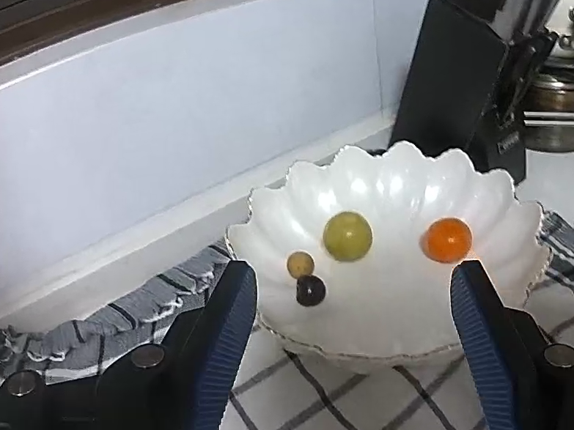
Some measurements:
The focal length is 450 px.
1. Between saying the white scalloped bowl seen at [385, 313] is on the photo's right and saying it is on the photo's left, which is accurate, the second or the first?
the first
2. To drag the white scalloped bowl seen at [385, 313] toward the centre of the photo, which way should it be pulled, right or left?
left
